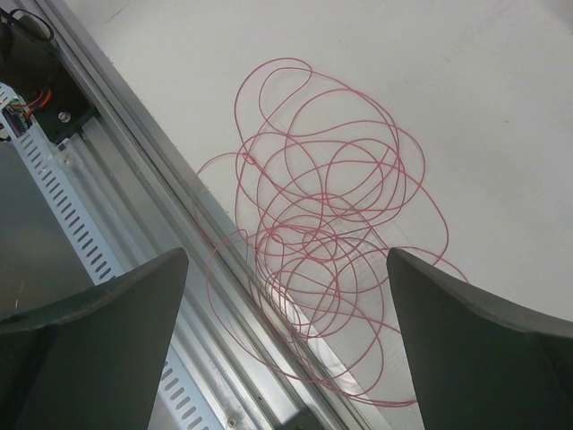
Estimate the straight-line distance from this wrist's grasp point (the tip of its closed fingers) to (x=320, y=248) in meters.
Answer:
0.192

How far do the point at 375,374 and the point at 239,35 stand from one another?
1.265 ft

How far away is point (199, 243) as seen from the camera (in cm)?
36.9

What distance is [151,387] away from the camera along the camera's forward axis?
0.114 m

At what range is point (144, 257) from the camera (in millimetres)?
378

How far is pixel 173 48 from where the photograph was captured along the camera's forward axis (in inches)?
16.51

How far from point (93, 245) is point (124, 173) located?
8.9 centimetres

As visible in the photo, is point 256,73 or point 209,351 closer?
point 209,351

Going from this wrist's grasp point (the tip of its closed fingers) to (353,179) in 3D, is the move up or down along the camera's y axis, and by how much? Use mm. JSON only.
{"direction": "up", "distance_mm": 57}

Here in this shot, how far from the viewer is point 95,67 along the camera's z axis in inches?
17.49

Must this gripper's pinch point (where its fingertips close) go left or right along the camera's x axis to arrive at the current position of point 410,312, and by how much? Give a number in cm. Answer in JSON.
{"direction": "right", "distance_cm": 4.5}

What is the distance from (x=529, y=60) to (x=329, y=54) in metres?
0.189

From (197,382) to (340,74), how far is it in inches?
13.56

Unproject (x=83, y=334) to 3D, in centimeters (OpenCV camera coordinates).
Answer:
(-4.5, 2.5, 7.7)

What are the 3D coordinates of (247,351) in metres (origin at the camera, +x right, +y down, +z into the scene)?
(-0.038, 0.126, 0.333)

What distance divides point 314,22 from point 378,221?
0.758ft

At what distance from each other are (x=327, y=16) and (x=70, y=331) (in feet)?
1.323

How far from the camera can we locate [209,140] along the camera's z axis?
0.386 metres

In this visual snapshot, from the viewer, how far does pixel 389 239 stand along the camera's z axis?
325 millimetres

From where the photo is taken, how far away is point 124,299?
0.095 m

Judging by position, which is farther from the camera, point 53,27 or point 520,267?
point 53,27

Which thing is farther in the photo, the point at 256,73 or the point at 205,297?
the point at 256,73

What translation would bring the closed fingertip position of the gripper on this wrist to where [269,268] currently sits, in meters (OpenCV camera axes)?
(-0.017, 0.031, 0.197)

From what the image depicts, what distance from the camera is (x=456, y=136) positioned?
0.327m

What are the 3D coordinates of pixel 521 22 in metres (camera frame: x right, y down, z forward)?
(0.224, -0.188, 0.331)

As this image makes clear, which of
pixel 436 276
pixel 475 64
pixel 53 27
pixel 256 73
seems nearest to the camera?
pixel 436 276

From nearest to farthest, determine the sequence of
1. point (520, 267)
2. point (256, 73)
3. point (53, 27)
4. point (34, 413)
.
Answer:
point (34, 413)
point (520, 267)
point (256, 73)
point (53, 27)
